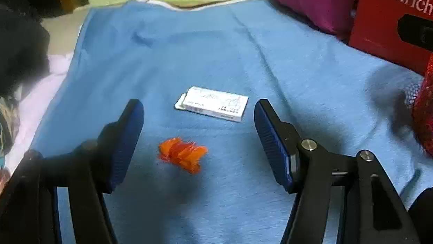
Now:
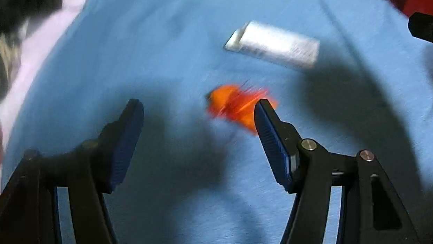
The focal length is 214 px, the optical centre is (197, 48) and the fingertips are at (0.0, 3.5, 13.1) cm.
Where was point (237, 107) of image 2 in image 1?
[178, 156]
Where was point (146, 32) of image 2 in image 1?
[118, 97]
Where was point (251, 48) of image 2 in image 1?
[192, 107]
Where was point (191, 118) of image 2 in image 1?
[148, 163]
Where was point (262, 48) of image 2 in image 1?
[200, 107]
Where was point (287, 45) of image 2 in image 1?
[219, 104]
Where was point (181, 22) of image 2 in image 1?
[143, 89]
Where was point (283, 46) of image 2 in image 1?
[215, 105]
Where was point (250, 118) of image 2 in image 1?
[187, 162]
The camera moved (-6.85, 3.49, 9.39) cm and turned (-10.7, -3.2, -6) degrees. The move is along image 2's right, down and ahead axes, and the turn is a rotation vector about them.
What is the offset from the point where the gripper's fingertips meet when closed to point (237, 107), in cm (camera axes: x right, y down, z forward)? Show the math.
Match in image 1: (178, 156)
Lens distortion: too large to triangulate
Estimated depth ≈ 21.3 cm
Right of the camera ≈ 4.2 cm
Down from the camera ≈ 6.2 cm
From the fingertips = (right, down, depth) − fingertips = (4.2, 6.2, 21.3) − (0.0, 3.5, 13.1) = (4.2, 2.7, 8.2) cm
Is that point where the fingertips would close? no
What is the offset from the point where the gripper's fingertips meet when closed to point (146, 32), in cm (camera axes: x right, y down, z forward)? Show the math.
Match in image 1: (118, 97)
Lens distortion: too large to triangulate
Estimated depth ≈ 36.3 cm
Right of the camera = (x − centre x) × depth / focal length = (146 − 197) × 36.3 / 214 = -8.7 cm
Down from the camera = (y − centre y) × depth / focal length = (32 − 48) × 36.3 / 214 = -2.7 cm
From the fingertips = (right, down, depth) − fingertips = (-8.7, -2.7, 36.3) − (0.0, 3.5, 13.1) = (-8.7, -6.2, 23.2) cm
Is that point where the fingertips would close? no
